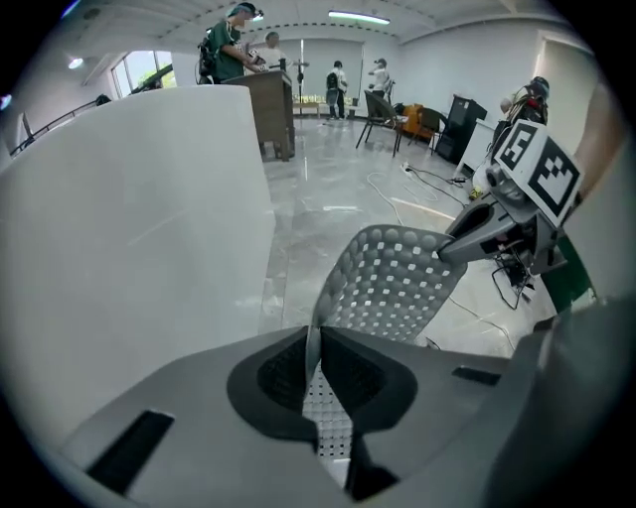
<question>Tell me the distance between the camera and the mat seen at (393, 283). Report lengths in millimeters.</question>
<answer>About 204 mm from the camera.</answer>
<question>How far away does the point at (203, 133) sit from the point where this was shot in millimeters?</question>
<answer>Close to 176 mm.</answer>
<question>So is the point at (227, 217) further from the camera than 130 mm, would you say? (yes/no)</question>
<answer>yes</answer>
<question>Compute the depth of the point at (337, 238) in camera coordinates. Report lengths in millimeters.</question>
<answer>That's 673 mm.</answer>
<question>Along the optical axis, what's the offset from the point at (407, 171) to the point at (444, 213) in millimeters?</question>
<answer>Just about -291 mm.</answer>
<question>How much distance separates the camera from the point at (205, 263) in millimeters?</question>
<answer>223 mm from the camera.</answer>
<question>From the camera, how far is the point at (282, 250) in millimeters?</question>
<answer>About 631 mm.</answer>
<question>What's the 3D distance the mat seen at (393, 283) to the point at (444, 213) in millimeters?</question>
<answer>Approximately 1030 mm.</answer>
